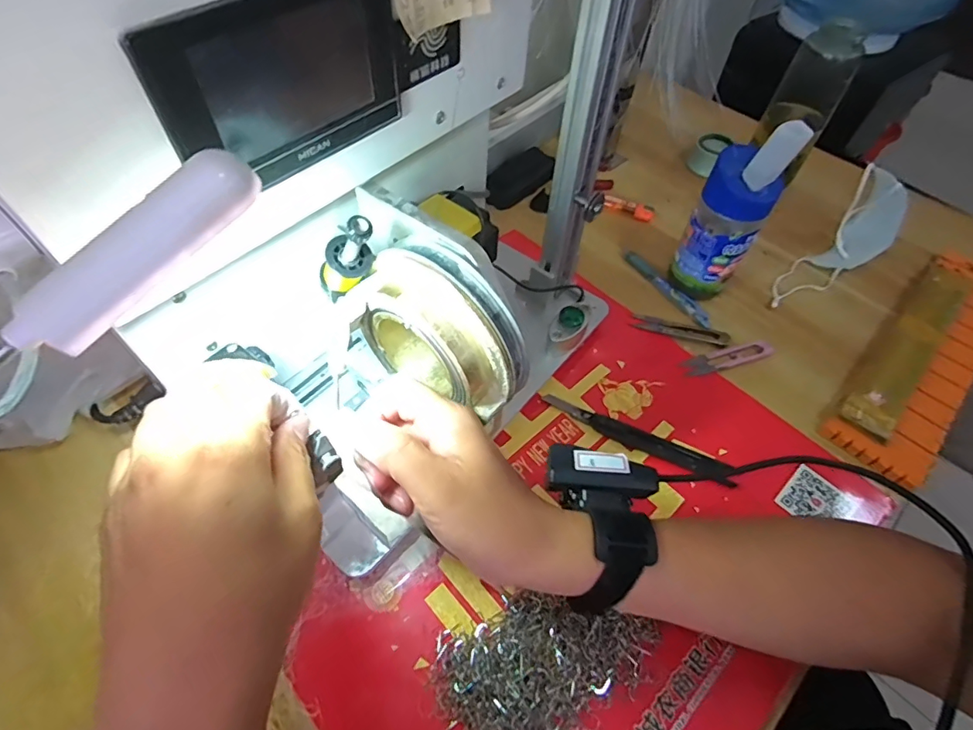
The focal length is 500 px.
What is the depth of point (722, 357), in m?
0.496
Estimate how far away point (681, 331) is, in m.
0.523
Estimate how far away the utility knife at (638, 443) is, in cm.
44.8
